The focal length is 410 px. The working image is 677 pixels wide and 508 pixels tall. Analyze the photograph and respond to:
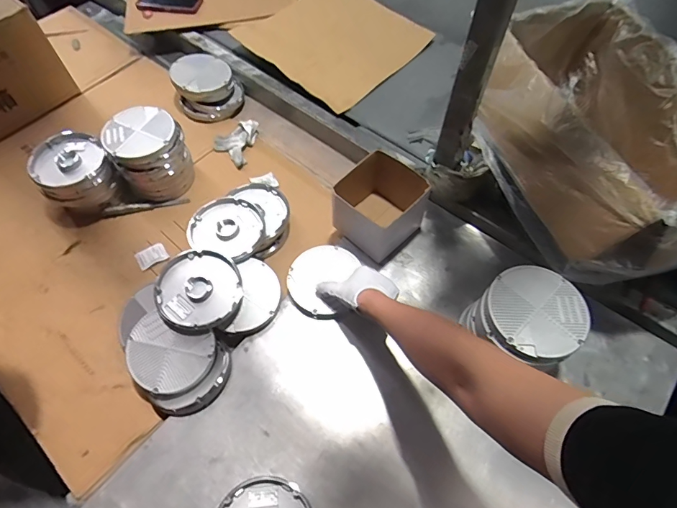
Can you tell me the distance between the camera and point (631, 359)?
0.73m

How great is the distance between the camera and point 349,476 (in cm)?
62.2

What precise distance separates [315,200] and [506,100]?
447 mm

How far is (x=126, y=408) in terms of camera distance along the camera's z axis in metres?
0.71

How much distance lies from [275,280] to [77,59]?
102.6cm

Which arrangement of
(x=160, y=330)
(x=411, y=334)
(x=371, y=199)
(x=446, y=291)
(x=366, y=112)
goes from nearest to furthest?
(x=411, y=334)
(x=160, y=330)
(x=446, y=291)
(x=371, y=199)
(x=366, y=112)

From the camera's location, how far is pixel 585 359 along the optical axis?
709 millimetres

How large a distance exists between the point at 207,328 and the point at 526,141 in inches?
24.77

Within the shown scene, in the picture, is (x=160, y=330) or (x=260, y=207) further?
(x=260, y=207)

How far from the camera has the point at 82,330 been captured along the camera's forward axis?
0.77m

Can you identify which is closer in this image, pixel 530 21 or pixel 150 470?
pixel 150 470

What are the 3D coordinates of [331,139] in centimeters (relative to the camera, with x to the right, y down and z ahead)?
(-1.8, -27.9, 100.2)

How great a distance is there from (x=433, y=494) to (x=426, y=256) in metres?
0.41

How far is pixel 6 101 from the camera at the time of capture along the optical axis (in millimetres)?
1001

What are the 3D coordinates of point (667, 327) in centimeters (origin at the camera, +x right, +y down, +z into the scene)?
(58.3, 13.1, 73.3)

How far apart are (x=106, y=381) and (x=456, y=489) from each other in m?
0.61

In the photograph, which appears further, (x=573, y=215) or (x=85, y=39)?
(x=85, y=39)

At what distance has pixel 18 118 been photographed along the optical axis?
40.93 inches

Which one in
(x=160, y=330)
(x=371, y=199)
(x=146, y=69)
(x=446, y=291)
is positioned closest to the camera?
(x=160, y=330)

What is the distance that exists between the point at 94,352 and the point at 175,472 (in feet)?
0.92

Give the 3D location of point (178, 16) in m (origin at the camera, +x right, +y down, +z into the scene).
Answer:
(-0.480, -0.710, 1.236)

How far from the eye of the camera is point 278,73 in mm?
1061

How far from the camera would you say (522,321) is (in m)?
0.60
